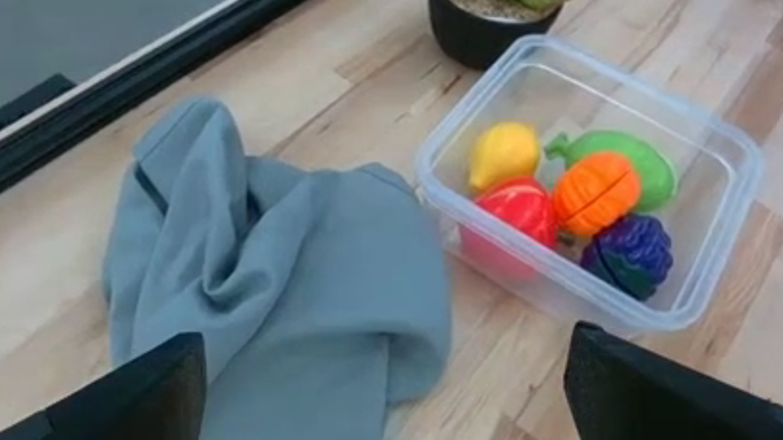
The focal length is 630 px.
Fingers open to 30 mm. Is the orange toy pumpkin narrow enough for them?
A. No
B. Yes
A

From the camera's view, to reach the grey cloth @ <276, 259>, which way must the purple fruit @ <629, 259> travel horizontally?
A. left
B. right
A

which direction does the grey cloth @ <276, 259> need to be dragged to reach the orange toy pumpkin, right or left?
A. right
B. left
A

quick one: in the image, would the purple fruit @ <629, 259> go down or up to get to the orange toy pumpkin?
A. down
B. up
B

